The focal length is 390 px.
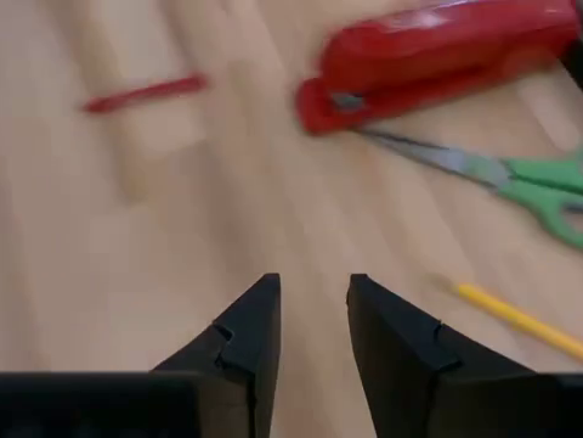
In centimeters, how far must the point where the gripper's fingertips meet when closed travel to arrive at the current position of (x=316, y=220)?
13.6

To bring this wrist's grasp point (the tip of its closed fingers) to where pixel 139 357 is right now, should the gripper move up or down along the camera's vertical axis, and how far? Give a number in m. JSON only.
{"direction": "down", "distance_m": 0.058}

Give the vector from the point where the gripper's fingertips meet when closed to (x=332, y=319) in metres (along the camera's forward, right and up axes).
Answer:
(0.118, 0.016, -0.038)

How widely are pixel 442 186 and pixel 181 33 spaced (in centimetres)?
21.0

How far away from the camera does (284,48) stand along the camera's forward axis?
0.919 feet

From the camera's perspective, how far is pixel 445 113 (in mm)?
267

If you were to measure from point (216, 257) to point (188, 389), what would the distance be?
20.5 cm

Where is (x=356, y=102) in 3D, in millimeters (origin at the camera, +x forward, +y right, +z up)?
(251, 41, 73)

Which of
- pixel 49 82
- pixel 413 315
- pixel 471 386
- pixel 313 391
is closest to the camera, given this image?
pixel 471 386

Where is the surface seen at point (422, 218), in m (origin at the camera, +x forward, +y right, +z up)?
(0.246, 0.081, 0.000)

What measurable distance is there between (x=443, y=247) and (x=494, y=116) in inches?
3.97

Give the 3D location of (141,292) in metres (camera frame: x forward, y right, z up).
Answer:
(0.228, -0.088, -0.043)

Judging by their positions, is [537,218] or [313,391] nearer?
[313,391]

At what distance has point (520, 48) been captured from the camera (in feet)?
0.818

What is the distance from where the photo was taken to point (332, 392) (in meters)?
0.215

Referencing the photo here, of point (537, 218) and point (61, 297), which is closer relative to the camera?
point (61, 297)

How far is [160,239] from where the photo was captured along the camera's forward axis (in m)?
0.238

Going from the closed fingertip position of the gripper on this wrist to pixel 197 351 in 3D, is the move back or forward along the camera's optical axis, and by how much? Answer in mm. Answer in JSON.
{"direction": "back", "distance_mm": 46}

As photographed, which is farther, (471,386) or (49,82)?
(49,82)

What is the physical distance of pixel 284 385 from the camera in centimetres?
21.6

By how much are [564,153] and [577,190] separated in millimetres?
28

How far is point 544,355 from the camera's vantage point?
0.224 m

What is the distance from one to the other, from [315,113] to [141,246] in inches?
5.39

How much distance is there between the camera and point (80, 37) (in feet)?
0.915

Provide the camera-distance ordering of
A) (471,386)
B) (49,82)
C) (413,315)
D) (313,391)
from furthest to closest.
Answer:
1. (49,82)
2. (313,391)
3. (413,315)
4. (471,386)

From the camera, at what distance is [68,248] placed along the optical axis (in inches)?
9.24

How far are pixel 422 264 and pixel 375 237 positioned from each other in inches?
1.23
